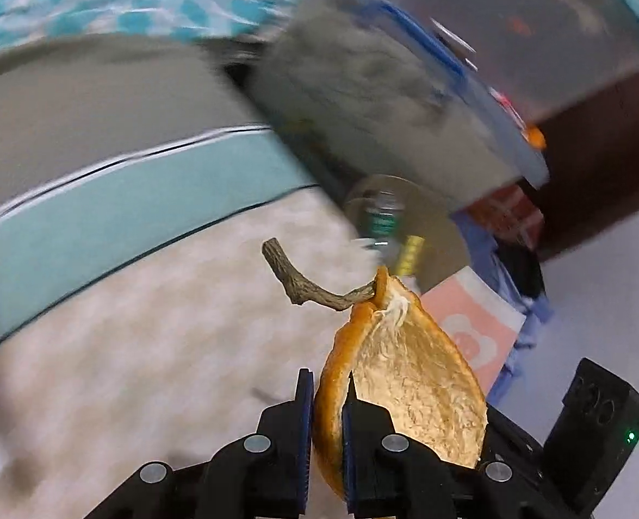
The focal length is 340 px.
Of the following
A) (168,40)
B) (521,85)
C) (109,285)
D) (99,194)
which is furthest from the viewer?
(521,85)

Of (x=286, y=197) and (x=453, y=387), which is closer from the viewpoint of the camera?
(x=453, y=387)

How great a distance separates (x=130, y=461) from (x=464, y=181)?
48.0 cm

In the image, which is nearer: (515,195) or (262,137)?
(262,137)

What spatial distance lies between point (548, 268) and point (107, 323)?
1.27 meters

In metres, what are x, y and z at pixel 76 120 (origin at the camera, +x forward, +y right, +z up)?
(0.214, -0.206, 0.128)

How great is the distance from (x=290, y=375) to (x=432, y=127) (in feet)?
1.18

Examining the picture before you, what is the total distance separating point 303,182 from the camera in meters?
0.32

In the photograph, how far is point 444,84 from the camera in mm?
348

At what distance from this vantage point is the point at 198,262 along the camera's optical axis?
21.9 cm

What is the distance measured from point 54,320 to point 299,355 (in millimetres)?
165

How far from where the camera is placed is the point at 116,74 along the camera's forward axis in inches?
10.24

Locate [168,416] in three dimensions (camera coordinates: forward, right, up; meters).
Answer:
(0.158, -0.085, -0.085)

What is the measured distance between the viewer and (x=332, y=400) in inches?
3.57

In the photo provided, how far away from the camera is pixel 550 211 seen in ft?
3.27

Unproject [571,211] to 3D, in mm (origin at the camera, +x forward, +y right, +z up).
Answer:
(947, 899, 205)

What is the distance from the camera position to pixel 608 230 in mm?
849

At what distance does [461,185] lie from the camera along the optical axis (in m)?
0.44

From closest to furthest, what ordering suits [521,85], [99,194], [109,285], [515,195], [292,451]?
[292,451] → [109,285] → [99,194] → [521,85] → [515,195]

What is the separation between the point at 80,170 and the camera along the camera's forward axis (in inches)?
7.79

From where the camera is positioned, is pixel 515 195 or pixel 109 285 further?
pixel 515 195

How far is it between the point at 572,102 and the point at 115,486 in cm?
63.0

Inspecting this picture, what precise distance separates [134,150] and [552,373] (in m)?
0.97
